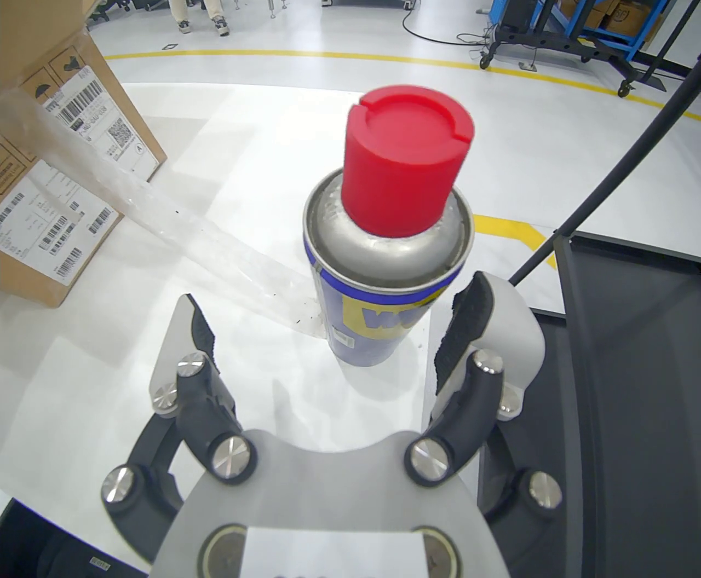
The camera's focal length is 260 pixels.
[INFO] farther from lens, the point at (399,283) or the point at (123,289): The point at (123,289)
[INFO] foreground pick, the point at (230,81) vs the point at (517,218): The point at (517,218)
[INFO] viewer distance to the point at (518,61): 173.0 cm
